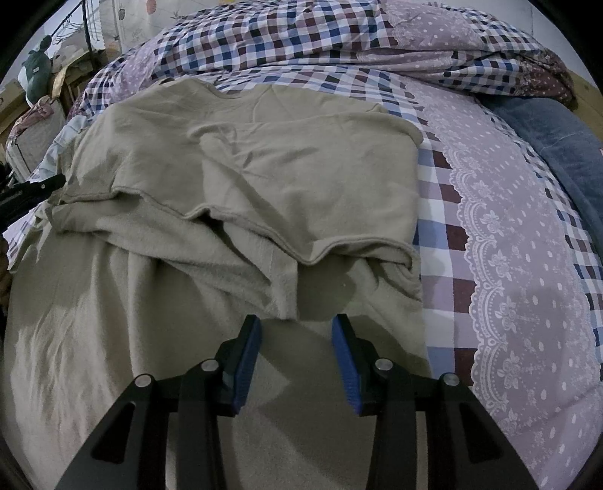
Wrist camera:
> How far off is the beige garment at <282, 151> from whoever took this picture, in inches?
7.2
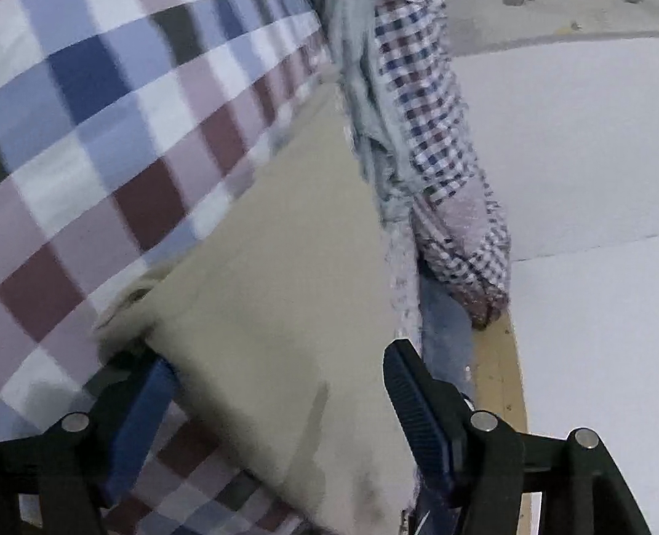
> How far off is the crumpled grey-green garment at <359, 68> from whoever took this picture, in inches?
18.5
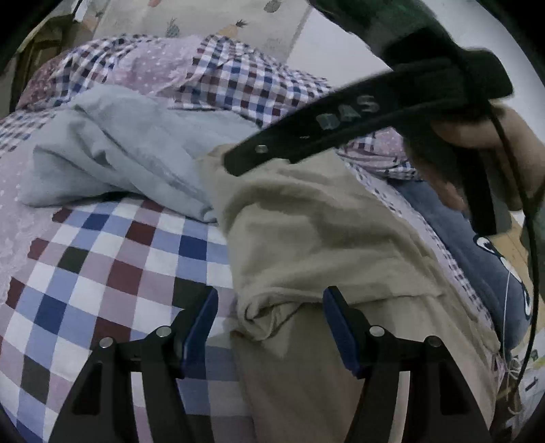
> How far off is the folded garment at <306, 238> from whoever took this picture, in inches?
7.3
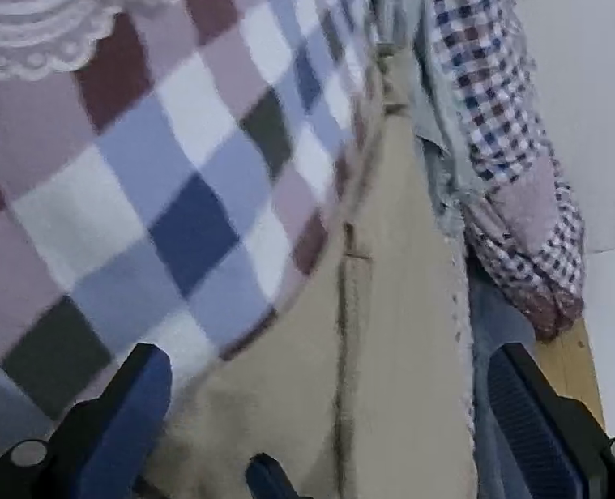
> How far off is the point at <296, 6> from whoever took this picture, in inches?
7.3
